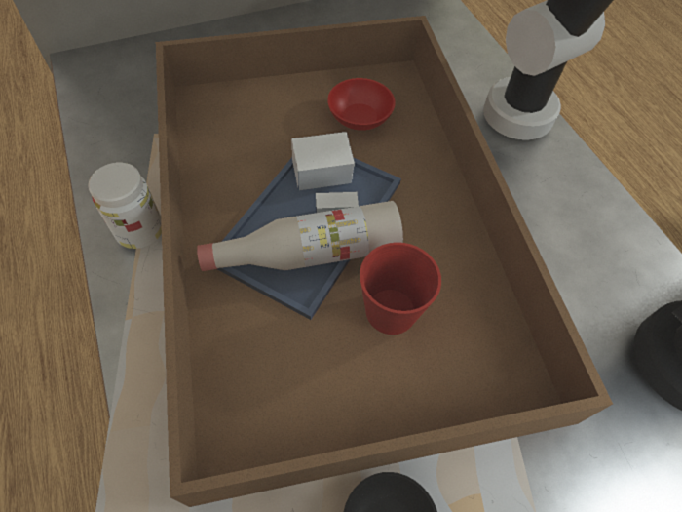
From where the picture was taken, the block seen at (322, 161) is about 644 millimetres away.
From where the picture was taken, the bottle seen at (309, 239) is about 566 millimetres away.
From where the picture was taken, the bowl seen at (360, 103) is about 769 millimetres away.
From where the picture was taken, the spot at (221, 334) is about 569 millimetres away.
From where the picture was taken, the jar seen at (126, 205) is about 561 millimetres away.
